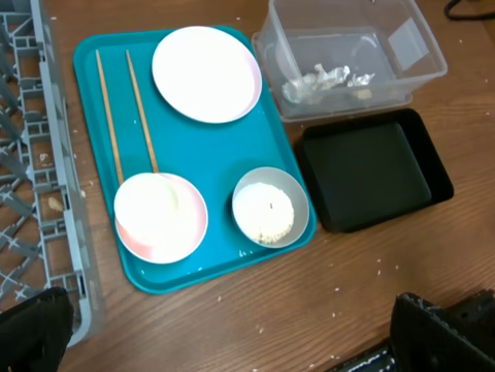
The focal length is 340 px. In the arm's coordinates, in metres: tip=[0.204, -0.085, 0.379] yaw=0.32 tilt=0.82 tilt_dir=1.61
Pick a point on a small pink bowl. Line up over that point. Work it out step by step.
Small pink bowl: at (183, 242)
Spot straight below the gripper: (148, 300)
Offset right in the picture ≈ 0.036 m
Offset up in the picture ≈ 0.072 m
Picture right, in the arm's axes = (cos(yaw), sin(yaw)) = (cos(0.32), sin(0.32)) = (0.949, 0.315)
Picture up, in the arm's axes = (-sin(yaw), cos(yaw)) = (-0.315, 0.949)
Move = offset right × picture right + offset up × picture up = 0.036 × (0.949, 0.315) + 0.072 × (-0.315, 0.949) = (0.011, 0.080) m
New position = tip + move = (0.204, -0.085) + (0.011, 0.080) = (0.215, -0.005) m
Distance to move = √(0.011² + 0.080²) = 0.081 m
Lined up before the move (within 0.02 m)? 0.081 ≥ 0.02, so no
